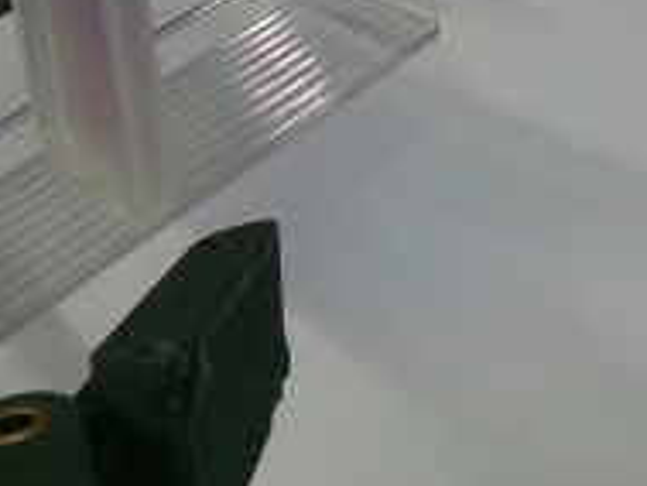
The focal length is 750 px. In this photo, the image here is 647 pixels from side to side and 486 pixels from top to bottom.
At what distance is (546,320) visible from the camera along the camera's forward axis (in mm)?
234

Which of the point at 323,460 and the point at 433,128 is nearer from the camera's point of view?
the point at 323,460

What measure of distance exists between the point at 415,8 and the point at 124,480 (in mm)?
330

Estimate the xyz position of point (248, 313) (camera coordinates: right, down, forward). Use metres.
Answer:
(-0.008, 0.008, 0.087)

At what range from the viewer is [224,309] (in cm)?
8.2

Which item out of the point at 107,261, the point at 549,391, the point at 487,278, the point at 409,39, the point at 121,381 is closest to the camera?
the point at 121,381

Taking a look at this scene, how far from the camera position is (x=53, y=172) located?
1.170 ft

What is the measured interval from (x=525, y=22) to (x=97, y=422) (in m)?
0.318

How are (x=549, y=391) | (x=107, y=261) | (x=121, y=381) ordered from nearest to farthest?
(x=121, y=381), (x=549, y=391), (x=107, y=261)

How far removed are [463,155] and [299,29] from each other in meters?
0.137

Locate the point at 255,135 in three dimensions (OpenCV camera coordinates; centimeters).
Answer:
(-2.9, -4.8, 33.8)

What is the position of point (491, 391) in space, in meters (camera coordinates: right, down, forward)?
(0.052, 0.046, 0.223)

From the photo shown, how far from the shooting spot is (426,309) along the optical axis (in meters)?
0.251

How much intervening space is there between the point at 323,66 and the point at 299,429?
189mm

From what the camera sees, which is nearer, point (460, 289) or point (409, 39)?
point (460, 289)

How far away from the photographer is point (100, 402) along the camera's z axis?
2.93 inches

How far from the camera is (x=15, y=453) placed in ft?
0.223

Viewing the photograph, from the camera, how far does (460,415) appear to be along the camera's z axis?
0.726 feet

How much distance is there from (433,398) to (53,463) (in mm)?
174

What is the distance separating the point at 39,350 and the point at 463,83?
19.9 cm

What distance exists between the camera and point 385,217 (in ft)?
0.932

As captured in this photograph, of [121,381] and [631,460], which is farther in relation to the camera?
[631,460]

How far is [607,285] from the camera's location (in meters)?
0.235
